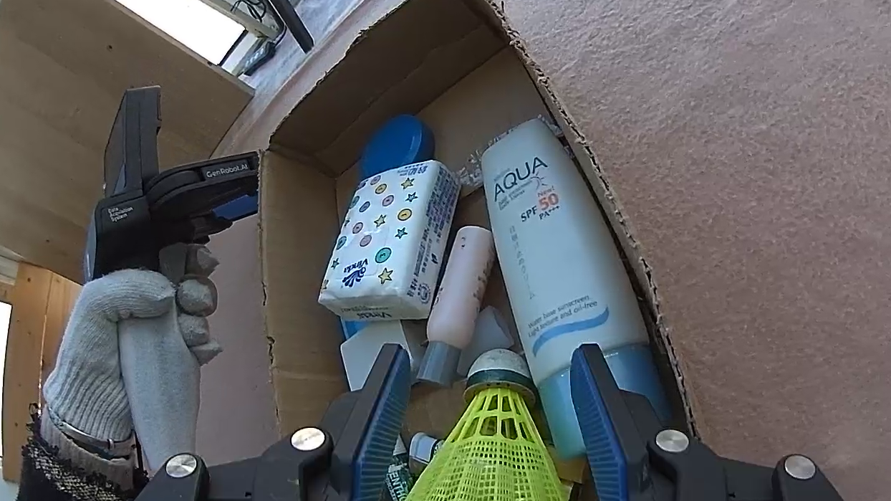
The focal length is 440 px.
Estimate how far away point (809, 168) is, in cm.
14.5
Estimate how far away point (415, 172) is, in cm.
21.1
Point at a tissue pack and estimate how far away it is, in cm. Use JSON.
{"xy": [388, 250], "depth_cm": 18.8}
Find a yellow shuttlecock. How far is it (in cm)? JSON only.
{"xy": [488, 492], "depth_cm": 11.2}
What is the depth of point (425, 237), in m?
0.196
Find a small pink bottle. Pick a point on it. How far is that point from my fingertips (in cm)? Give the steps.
Where the fingertips would meet: at (492, 363), depth ~ 12.9 cm
Small pink bottle: at (472, 253), depth ~ 19.5 cm
Forward = object depth - fingertip depth = 19.5 - 12.9 = 6.6 cm
Right of the fingertips ~ -0.8 cm
Down from the fingertips ~ -3.1 cm
Straight-line distance = sqrt(forward**2 + right**2 + down**2) = sqrt(6.6**2 + (-0.8)**2 + (-3.1)**2) = 7.3 cm
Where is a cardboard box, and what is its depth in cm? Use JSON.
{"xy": [444, 56], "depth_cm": 24.4}
